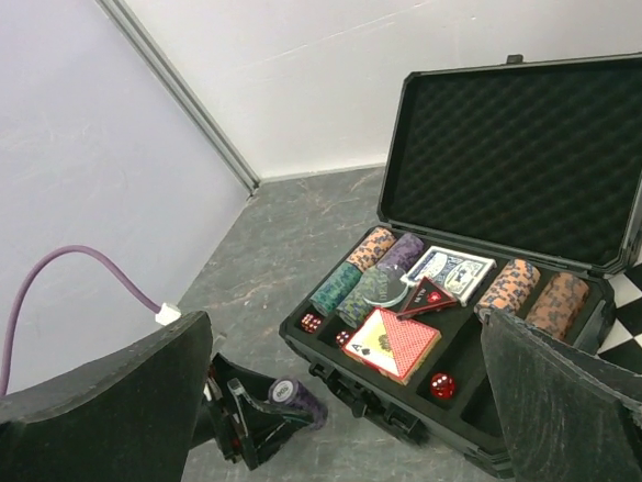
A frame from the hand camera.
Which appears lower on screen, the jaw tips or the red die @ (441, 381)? the red die @ (441, 381)
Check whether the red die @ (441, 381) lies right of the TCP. yep
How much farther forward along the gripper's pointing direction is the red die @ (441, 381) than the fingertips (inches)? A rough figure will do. 5 in
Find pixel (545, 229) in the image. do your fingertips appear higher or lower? lower
